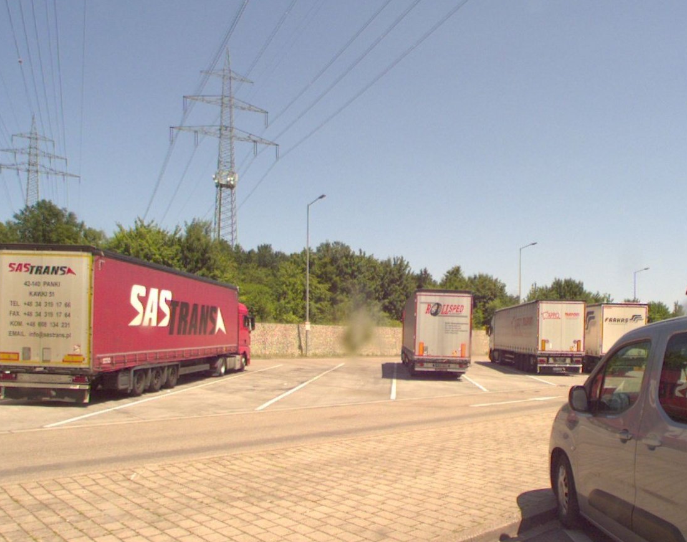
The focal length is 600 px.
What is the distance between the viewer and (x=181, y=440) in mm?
10121

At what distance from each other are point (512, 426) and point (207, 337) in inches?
638

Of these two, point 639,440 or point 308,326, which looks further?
point 308,326

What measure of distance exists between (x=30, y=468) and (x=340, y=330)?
4417 cm

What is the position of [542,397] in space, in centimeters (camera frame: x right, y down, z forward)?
(635, 393, 1844)

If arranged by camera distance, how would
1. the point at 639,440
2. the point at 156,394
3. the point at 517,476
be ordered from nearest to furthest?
the point at 639,440 < the point at 517,476 < the point at 156,394

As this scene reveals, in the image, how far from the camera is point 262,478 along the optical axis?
6395mm

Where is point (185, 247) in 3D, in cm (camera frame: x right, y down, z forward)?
(-1157, -156, 4647)

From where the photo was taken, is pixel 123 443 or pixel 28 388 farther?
pixel 28 388

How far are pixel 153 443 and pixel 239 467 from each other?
3457 millimetres

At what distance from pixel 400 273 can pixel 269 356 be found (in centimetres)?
2005

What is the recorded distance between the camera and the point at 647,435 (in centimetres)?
349

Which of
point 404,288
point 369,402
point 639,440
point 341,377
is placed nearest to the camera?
point 639,440

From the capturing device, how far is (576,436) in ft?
15.4

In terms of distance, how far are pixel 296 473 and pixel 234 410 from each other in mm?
9040

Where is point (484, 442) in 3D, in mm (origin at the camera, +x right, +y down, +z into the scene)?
(2131, 2525, 8700)

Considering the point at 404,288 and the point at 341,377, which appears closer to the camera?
the point at 341,377

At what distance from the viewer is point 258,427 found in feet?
38.4

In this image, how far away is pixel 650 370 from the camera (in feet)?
11.7

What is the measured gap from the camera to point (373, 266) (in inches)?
2356

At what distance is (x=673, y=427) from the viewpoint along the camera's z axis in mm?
3166

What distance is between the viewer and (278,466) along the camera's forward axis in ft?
23.0

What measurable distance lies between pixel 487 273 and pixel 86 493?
71.6 meters
